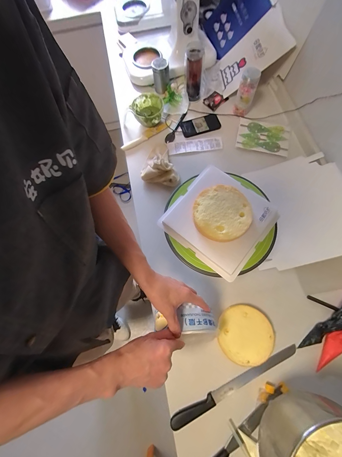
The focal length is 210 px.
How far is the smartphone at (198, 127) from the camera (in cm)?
82.4
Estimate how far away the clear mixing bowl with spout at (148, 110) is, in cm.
80.5
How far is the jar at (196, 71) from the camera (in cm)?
78.8
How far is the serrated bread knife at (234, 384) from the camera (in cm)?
53.6
